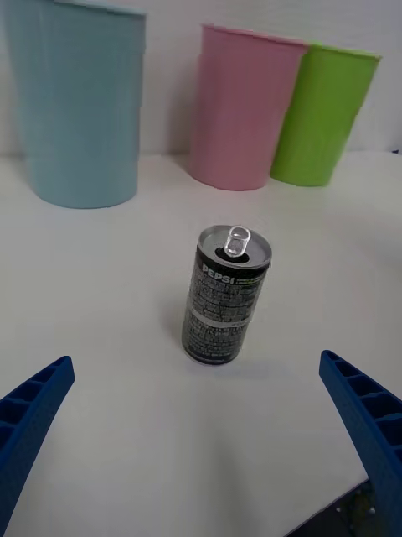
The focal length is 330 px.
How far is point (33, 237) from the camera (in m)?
0.378
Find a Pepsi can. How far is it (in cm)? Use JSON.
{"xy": [225, 294], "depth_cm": 22.4}
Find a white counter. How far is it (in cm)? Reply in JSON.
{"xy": [125, 403], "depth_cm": 23.0}
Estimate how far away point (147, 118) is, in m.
0.609
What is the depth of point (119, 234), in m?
0.406
